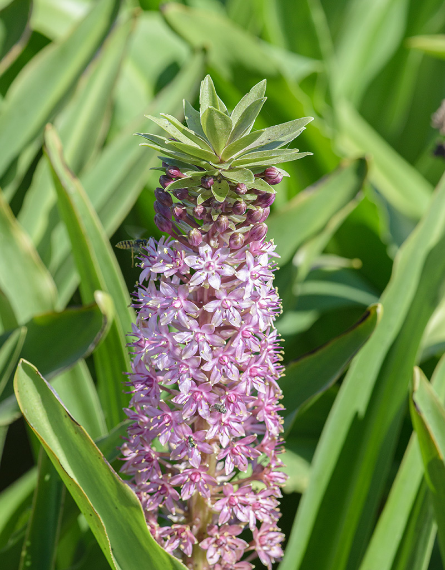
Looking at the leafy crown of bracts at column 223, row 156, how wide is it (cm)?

6.5 cm.

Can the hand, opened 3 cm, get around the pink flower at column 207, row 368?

Nope.

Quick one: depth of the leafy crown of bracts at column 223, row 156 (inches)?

12.7 in.

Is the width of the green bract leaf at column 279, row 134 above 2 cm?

Nope.

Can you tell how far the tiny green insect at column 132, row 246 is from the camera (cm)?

38.8 cm.

